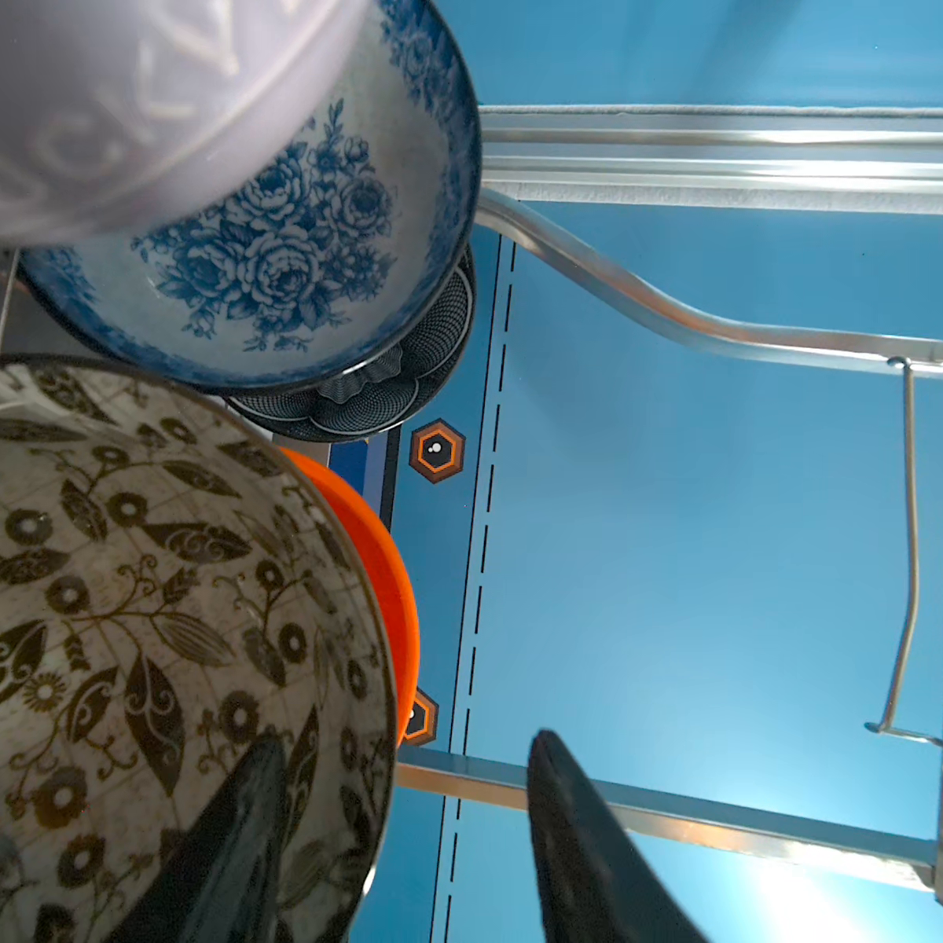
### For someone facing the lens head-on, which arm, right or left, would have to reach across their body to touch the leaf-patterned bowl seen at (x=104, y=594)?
Left

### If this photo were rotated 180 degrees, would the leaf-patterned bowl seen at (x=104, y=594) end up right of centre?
Yes

